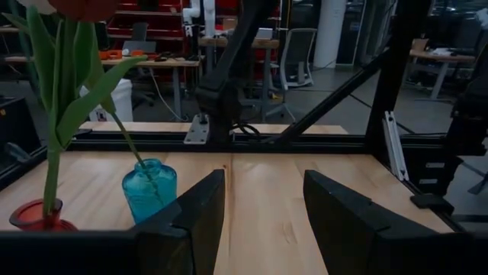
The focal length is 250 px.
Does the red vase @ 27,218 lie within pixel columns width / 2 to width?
no
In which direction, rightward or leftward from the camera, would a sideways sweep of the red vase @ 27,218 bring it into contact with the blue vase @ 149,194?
rightward
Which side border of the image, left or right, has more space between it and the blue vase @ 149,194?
right
